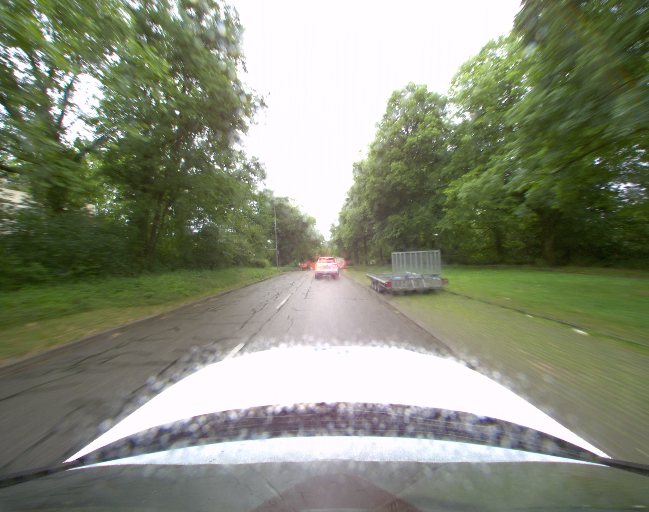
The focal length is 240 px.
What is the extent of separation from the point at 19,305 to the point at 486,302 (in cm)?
1219

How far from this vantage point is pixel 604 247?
19.3 metres

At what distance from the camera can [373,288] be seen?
36.8 ft

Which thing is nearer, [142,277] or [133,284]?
[133,284]

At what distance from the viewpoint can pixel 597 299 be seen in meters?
5.77

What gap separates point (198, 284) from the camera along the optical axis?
11625 millimetres

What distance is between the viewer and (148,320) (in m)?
6.78

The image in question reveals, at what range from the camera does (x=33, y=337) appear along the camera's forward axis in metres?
4.78

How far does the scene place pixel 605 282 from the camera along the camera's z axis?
868 centimetres

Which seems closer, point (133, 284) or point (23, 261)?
point (23, 261)

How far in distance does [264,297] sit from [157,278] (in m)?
4.91

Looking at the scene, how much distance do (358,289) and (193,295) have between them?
281 inches

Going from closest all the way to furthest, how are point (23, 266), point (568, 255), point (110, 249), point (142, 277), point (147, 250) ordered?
1. point (23, 266)
2. point (110, 249)
3. point (142, 277)
4. point (147, 250)
5. point (568, 255)

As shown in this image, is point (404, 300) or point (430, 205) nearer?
point (404, 300)

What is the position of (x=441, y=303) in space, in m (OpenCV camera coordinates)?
(3.35, 1.43, 7.21)

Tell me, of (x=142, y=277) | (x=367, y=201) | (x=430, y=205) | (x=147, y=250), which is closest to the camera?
(x=142, y=277)

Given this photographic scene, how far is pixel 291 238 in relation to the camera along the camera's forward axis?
163 ft

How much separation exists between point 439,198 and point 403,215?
9.49ft

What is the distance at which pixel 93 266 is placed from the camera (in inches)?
383

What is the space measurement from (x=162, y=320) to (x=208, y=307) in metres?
1.61

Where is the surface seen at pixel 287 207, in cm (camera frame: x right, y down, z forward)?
(-783, -867, 4517)

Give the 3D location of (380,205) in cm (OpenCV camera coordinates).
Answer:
(457, -430, 2135)

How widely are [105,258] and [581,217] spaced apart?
89.2ft
